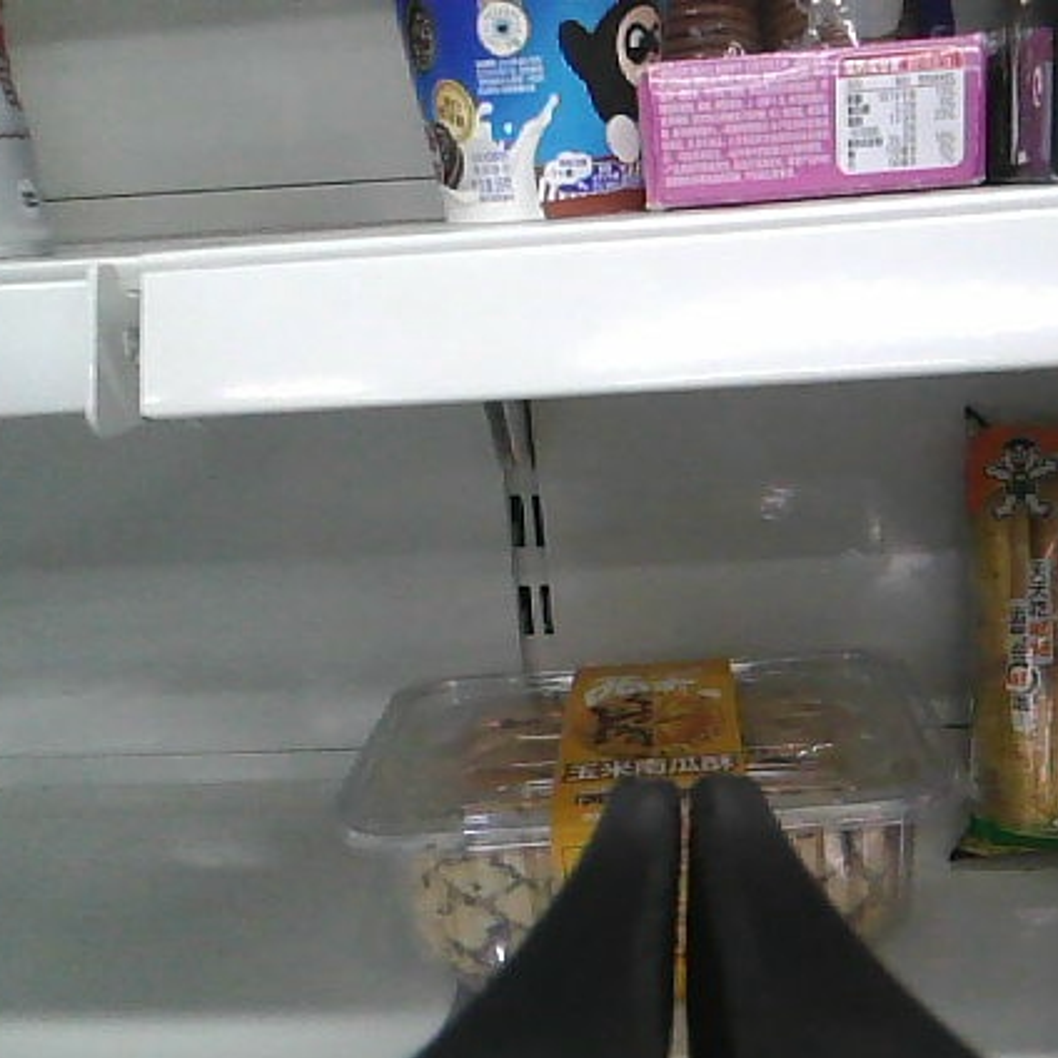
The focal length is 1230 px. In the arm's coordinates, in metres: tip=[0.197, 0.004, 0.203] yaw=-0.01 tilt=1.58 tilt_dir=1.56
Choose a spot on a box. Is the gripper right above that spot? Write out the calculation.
Box: at (889, 113)
Spot straight below the gripper: below the picture
Offset right in the picture: about 0.059 m
Offset up in the picture: about 0.223 m
Picture right, in the arm's axes = (cos(yaw), sin(yaw)) = (cos(-0.01), sin(-0.01)) = (1.000, -0.010)
Picture up, in the arm's axes = (-sin(yaw), cos(yaw)) = (0.010, 1.000)
Move = offset right * picture right + offset up * picture up = 0.059 * (1.000, -0.010) + 0.223 * (0.010, 1.000) = (0.061, 0.222) m
New position = tip + move = (0.197, 0.004) + (0.061, 0.222) = (0.258, 0.226) m
Length of the move = sqrt(0.061^2 + 0.222^2) = 0.230 m
Lined up (within 0.02 m)? 0.230 >= 0.02, so no
